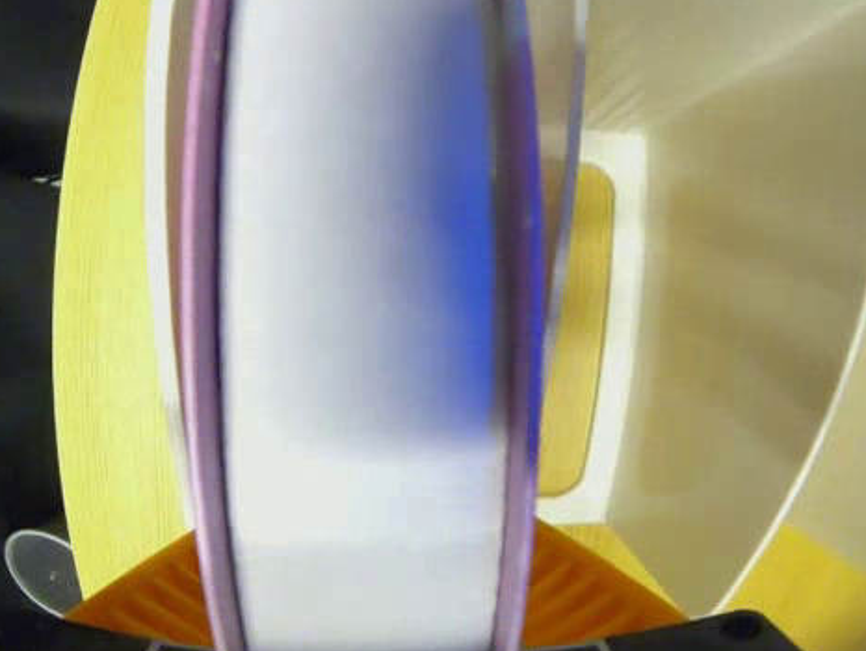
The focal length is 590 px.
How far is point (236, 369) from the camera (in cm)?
6.6
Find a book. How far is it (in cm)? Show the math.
Position in the image: (359, 356)
Edges: (179, 369), (541, 386)
Span in pixels = √((541 - 179)² + (386 - 369)²) = 362 px
Real span ≈ 4.2 cm
Distance from the camera = focal length · real span / span in pixels = 590 · 4.2 / 362 = 6.8 cm
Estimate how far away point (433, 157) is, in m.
0.068
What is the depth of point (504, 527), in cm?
6.6
